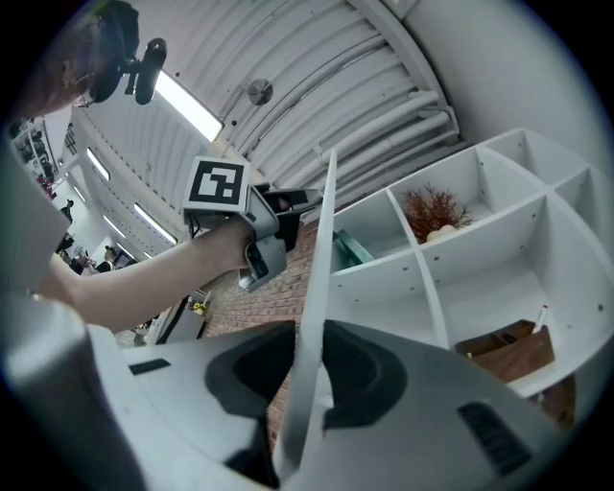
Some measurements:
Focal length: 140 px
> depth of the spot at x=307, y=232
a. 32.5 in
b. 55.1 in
b. 55.1 in
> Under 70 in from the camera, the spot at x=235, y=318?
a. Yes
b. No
a. Yes
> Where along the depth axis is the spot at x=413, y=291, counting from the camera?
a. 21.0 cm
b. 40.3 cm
b. 40.3 cm
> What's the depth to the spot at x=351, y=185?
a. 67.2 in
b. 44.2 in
b. 44.2 in
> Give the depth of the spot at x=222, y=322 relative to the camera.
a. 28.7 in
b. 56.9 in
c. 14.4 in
b. 56.9 in
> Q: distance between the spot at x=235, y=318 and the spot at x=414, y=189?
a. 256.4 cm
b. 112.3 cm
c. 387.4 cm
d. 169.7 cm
d. 169.7 cm
